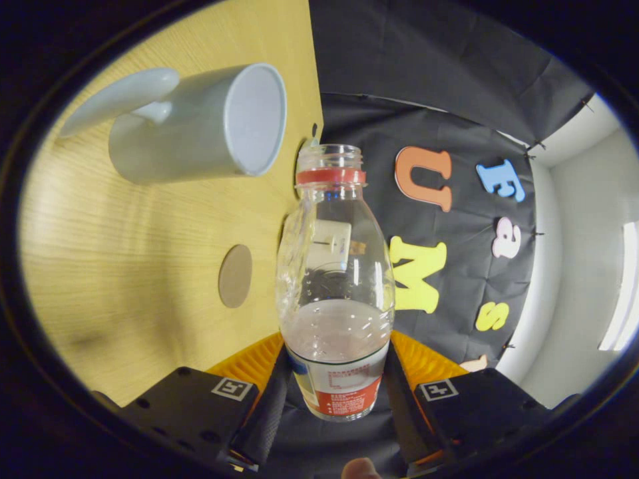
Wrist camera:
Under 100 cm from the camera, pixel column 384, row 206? Yes.
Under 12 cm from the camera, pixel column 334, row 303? Yes.
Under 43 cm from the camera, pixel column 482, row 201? No.
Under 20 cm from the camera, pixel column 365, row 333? Yes.
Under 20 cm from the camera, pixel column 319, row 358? Yes.
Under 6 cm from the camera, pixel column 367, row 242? No.
